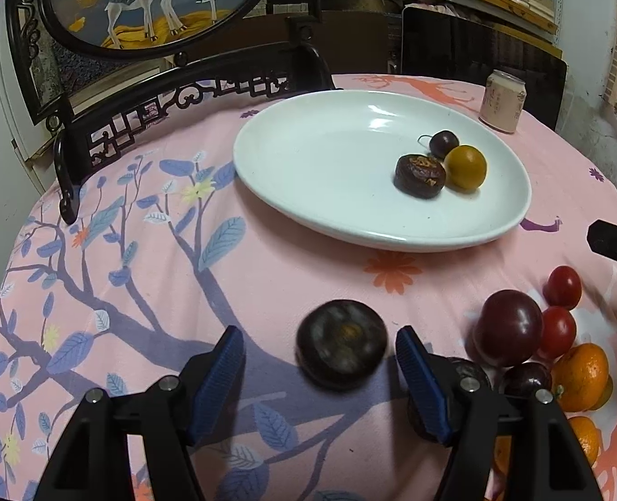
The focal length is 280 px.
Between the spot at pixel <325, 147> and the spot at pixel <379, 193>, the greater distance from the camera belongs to the spot at pixel <325, 147>.
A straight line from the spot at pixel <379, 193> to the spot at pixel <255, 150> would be 108 millimetres long.
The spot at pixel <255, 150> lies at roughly 220 millimetres from the camera.
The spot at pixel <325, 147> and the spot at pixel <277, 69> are 189 millimetres apart.
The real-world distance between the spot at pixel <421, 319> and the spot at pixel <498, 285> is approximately 65 millimetres.
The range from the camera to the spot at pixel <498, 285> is 149 millimetres.
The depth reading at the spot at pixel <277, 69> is 331 millimetres.
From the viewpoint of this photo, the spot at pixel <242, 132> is 219 millimetres away.
